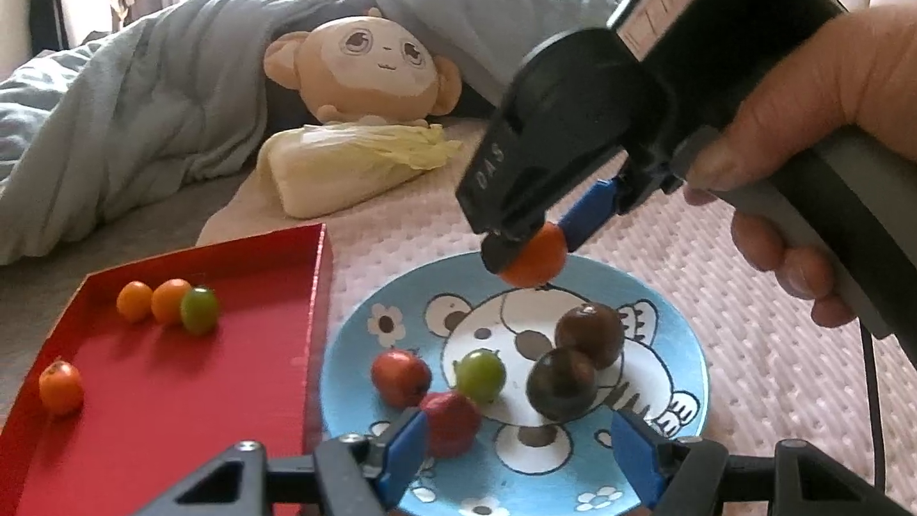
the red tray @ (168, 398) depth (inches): 9
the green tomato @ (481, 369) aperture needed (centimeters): 3
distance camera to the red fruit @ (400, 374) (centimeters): 23
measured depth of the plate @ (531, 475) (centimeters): 22
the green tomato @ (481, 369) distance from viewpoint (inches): 10
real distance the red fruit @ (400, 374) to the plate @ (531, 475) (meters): 0.08
